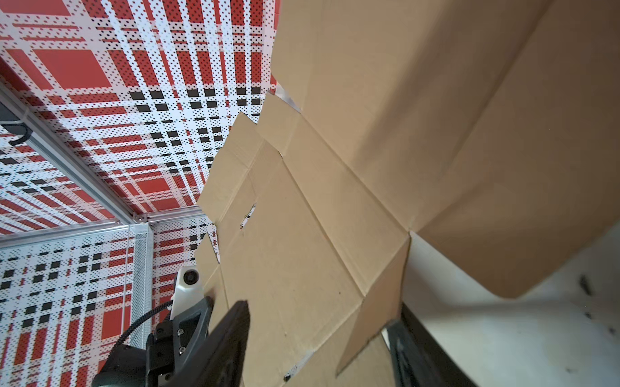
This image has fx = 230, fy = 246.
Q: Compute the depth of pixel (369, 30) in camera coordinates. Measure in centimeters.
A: 11.7 cm
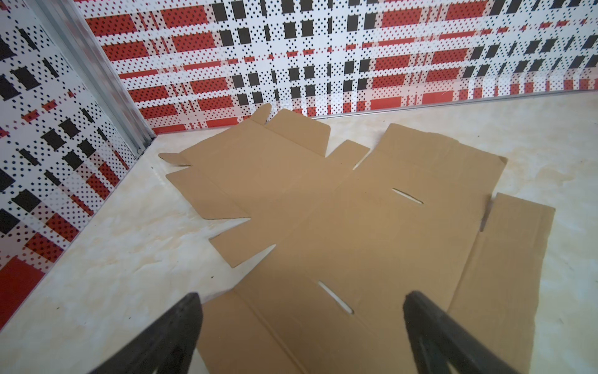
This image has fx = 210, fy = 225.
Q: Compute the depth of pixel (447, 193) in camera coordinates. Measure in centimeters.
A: 25.8 cm
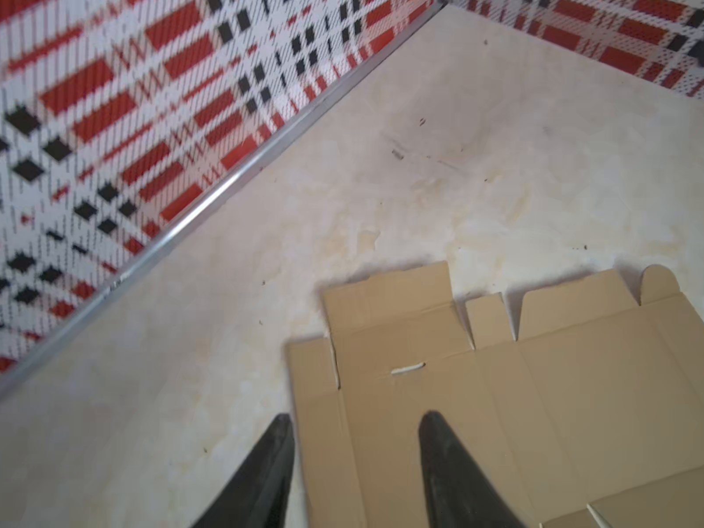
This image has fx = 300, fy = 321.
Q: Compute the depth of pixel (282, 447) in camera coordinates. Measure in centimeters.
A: 8.1 cm
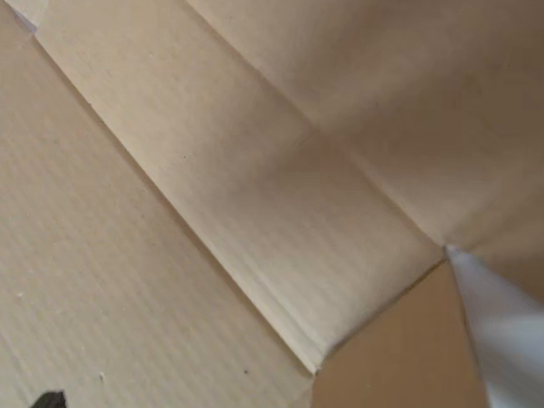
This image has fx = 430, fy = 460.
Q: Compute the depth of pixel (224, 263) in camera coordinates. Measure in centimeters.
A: 14.1 cm
